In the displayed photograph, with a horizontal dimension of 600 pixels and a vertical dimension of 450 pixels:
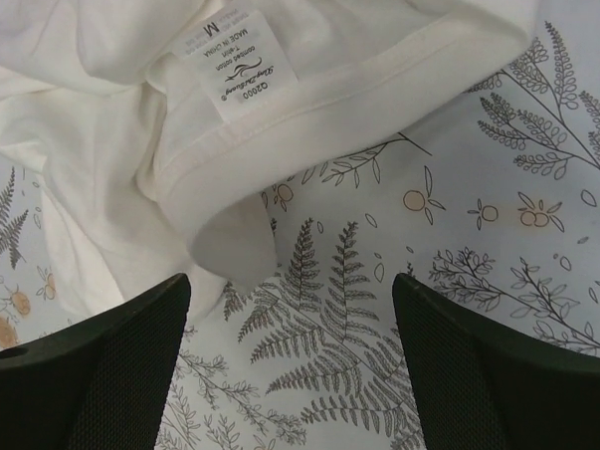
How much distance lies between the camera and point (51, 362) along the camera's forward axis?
6.6 centimetres

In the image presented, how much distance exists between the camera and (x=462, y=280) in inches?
6.06

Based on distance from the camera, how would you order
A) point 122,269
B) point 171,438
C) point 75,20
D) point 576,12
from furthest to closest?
1. point 171,438
2. point 122,269
3. point 75,20
4. point 576,12

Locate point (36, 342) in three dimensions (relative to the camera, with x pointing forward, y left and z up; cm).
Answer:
(8.2, 5.7, -2.6)

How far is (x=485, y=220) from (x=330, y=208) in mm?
61

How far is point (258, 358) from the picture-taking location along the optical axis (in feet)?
0.652

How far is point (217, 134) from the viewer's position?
132 mm

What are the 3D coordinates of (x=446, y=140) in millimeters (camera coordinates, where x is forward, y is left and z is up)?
(147, -55, 31)

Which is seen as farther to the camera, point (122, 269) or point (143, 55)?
point (122, 269)

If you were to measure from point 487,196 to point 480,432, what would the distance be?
0.297ft

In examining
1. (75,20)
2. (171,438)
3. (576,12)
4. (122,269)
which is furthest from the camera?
(171,438)

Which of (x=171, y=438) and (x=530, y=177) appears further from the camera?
(x=171, y=438)

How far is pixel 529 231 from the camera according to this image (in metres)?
0.142

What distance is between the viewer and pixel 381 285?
167 millimetres

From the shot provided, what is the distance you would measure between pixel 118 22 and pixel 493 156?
5.51 inches

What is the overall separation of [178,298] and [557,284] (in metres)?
0.136

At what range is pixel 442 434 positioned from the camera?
0.329 feet

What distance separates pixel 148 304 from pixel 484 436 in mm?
88

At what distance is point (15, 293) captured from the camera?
269mm

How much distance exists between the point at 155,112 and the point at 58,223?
0.132 meters

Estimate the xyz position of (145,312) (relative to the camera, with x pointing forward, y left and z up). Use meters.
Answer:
(0.105, 0.042, -0.024)

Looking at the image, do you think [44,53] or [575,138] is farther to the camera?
[44,53]

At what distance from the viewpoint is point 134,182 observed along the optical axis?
15.9 centimetres
